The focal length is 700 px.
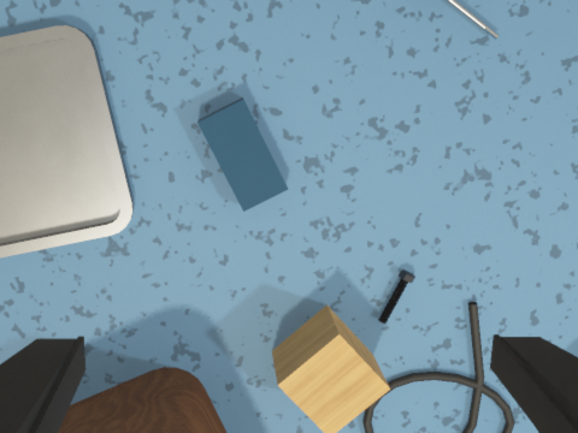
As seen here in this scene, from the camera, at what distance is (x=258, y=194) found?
42.3 cm

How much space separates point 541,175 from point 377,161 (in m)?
0.106

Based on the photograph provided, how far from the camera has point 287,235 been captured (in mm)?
448

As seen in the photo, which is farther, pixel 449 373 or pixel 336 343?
pixel 449 373

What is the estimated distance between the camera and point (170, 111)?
42.2 centimetres

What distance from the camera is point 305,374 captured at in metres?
0.419

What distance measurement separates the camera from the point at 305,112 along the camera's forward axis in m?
0.430

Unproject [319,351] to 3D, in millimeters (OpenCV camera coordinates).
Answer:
(18, 81, 416)

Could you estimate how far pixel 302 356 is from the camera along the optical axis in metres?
0.426

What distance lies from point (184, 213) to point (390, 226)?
13.2 cm

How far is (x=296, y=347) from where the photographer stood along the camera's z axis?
1.453ft

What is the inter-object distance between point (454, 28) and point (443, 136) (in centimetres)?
6.6

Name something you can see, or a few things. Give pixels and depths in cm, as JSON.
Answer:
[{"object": "bolt", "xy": [396, 295], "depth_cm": 45.8}, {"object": "cube", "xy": [328, 372], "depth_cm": 42.0}, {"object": "block", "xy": [242, 154], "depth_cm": 41.6}]

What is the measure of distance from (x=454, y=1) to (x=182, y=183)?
0.642 ft

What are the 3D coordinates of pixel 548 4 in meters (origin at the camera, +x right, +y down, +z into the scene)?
(0.156, -0.128, 0.429)

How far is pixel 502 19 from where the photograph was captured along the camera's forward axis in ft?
1.407

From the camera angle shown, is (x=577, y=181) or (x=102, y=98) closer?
(x=102, y=98)
